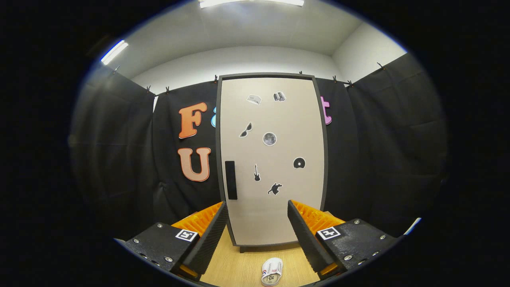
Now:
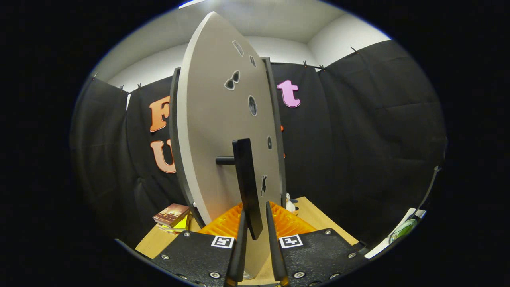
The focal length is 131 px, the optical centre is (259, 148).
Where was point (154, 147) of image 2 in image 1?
[181, 154]
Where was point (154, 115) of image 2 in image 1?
[184, 122]
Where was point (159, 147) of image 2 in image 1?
[187, 155]
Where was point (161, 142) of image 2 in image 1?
[189, 150]
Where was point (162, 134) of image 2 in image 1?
[192, 142]
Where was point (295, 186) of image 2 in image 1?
hidden
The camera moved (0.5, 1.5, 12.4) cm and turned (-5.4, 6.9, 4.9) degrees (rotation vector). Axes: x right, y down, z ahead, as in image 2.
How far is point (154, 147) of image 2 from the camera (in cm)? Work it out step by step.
Match in image 1: (181, 154)
Lens distortion: too large to triangulate
Estimated depth ≈ 72.5 cm
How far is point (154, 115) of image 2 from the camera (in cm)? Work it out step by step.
Match in image 1: (184, 122)
Lens distortion: too large to triangulate
Estimated depth ≈ 71.8 cm
